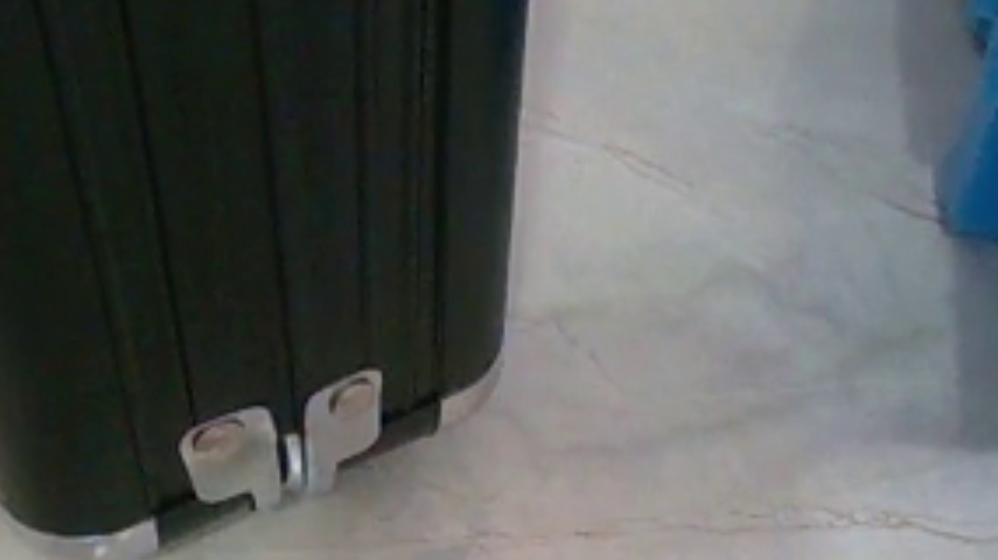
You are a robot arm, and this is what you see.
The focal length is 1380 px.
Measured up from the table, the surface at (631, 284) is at 0.000 m.
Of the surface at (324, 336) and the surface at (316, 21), the surface at (316, 21) is higher.
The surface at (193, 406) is 0.037 m above the table.
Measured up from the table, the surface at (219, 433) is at 0.031 m.
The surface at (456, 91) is 0.066 m above the table.
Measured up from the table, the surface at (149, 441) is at 0.034 m.
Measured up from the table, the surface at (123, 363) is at 0.047 m.
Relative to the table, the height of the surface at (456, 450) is 0.000 m.
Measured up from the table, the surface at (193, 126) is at 0.073 m.
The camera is 0.152 m above the table.
